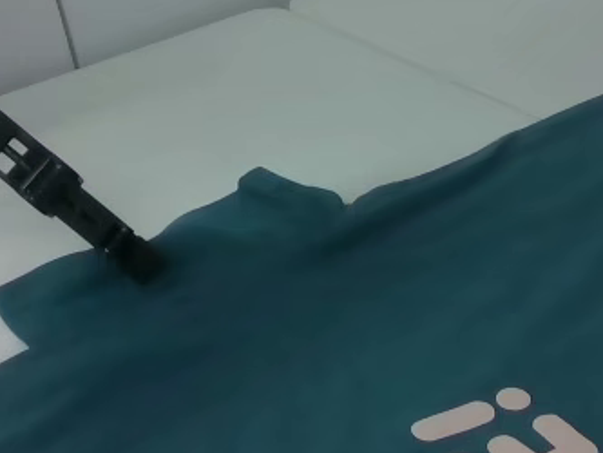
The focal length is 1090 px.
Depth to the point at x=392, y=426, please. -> The point at x=392, y=426 has a depth from the camera of 45 cm.
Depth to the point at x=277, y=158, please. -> The point at x=277, y=158 has a depth from the camera of 68 cm.
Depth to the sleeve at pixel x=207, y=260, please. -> The sleeve at pixel x=207, y=260 has a depth from the camera of 58 cm.
